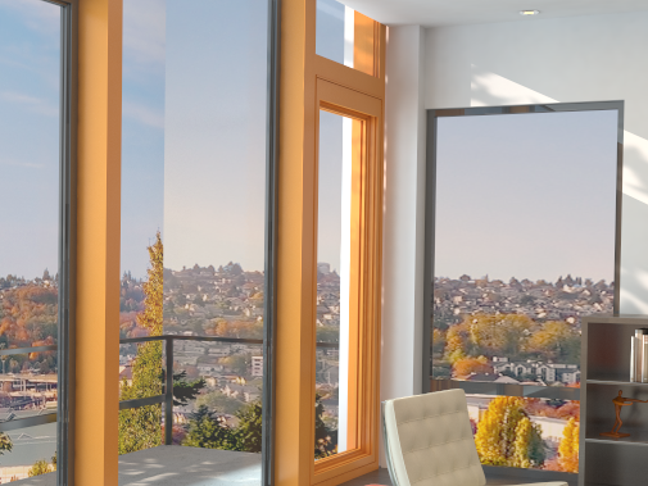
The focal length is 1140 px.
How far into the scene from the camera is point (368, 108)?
786 centimetres

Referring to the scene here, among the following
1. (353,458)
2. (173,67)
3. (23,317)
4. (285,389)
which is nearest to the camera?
(23,317)

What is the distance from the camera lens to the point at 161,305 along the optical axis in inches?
234

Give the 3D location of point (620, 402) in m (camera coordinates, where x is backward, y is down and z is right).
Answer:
(-7.06, 1.00, 1.85)

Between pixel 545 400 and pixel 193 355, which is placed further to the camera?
pixel 545 400

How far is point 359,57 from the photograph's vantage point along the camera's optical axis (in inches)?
313

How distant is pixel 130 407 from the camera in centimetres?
569

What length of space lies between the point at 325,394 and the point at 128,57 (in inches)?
111

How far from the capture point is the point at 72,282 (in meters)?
5.24

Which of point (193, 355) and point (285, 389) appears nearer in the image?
point (193, 355)

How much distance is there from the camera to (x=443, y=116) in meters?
8.16

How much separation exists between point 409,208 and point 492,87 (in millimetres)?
1009

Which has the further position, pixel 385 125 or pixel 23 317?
pixel 385 125

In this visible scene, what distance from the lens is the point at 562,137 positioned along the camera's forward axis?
7.80 m

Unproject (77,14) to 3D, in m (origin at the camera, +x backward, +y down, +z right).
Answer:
(-5.28, -1.04, -1.13)

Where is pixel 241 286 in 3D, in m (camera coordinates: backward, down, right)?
(-6.69, 0.26, -0.48)

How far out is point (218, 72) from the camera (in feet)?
21.2

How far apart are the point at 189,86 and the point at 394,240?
2425 mm

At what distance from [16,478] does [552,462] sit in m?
4.10

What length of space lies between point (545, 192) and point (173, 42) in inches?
119

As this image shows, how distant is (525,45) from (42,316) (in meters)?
4.16

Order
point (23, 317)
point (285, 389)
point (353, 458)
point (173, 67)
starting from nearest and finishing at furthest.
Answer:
1. point (23, 317)
2. point (173, 67)
3. point (285, 389)
4. point (353, 458)

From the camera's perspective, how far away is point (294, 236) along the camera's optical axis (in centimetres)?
698
